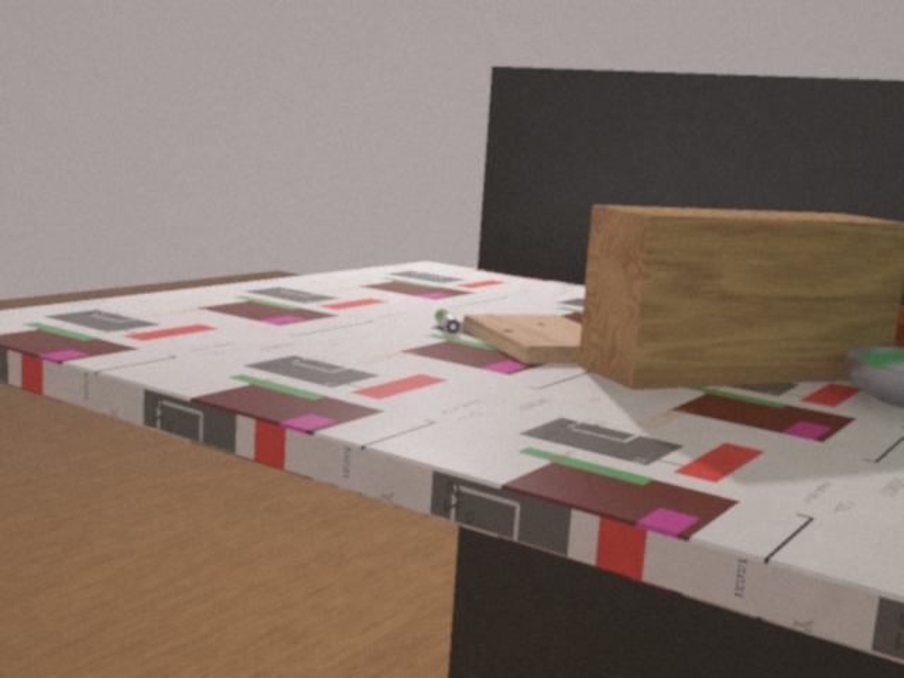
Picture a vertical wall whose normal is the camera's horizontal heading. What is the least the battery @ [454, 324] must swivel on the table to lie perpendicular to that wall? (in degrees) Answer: 13 degrees
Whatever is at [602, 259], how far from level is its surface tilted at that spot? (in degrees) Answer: 90 degrees
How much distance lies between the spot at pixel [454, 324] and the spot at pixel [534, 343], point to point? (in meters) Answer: 0.11 meters
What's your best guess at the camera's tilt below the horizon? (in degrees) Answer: 11 degrees
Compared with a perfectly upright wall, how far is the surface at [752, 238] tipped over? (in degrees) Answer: 0 degrees
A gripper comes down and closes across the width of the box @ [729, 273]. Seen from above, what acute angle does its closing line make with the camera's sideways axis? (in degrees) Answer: 66 degrees
